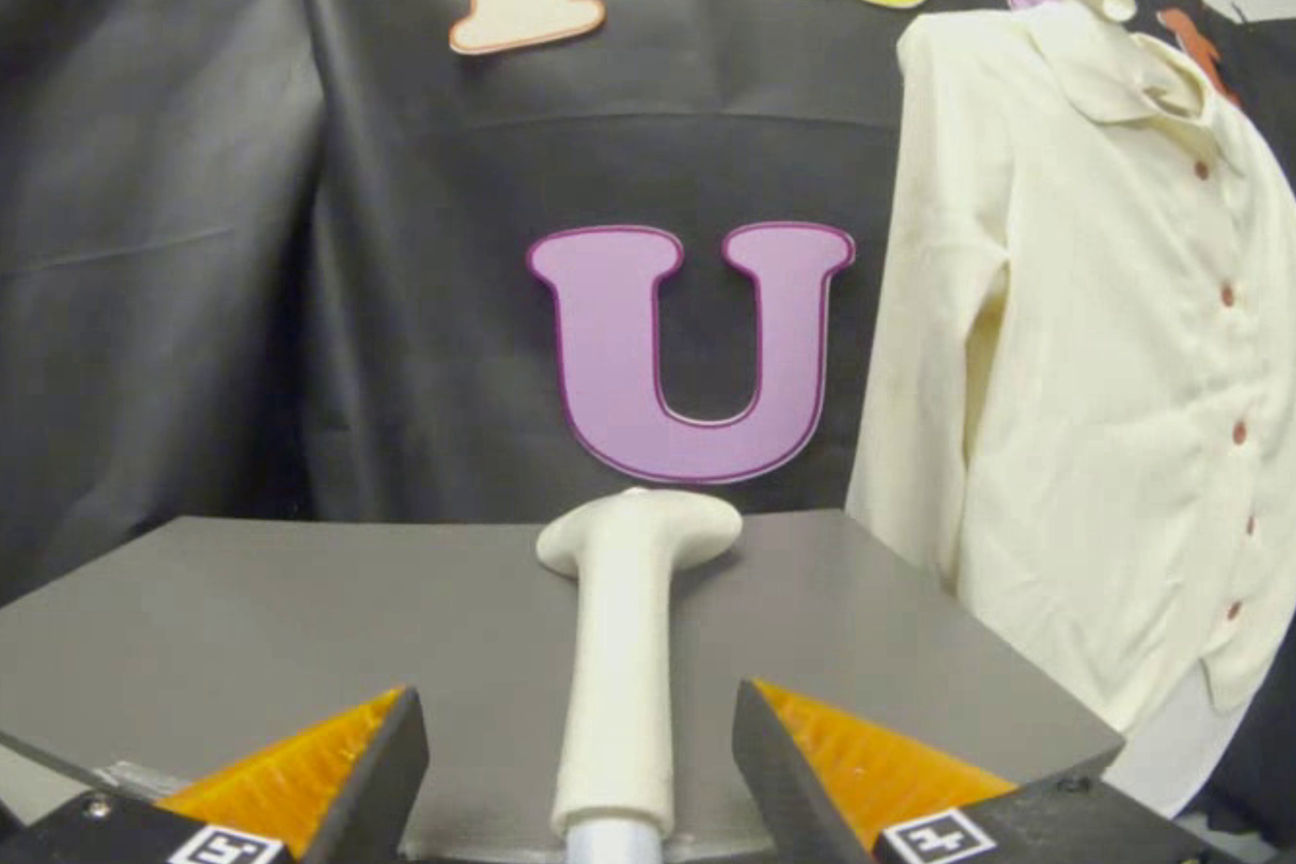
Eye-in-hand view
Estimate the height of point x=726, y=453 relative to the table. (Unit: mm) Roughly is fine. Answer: roughly 0 millimetres
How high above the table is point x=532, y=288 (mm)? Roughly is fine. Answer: roughly 209 millimetres
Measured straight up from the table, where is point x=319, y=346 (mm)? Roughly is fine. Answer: roughly 159 millimetres
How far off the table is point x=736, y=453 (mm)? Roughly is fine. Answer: roughly 0 millimetres
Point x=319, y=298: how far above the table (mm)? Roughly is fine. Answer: roughly 214 millimetres
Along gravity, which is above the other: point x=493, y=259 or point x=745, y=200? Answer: point x=745, y=200
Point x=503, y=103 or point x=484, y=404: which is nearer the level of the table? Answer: point x=484, y=404
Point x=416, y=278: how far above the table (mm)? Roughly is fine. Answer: roughly 230 millimetres
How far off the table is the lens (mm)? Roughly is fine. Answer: roughly 156 millimetres
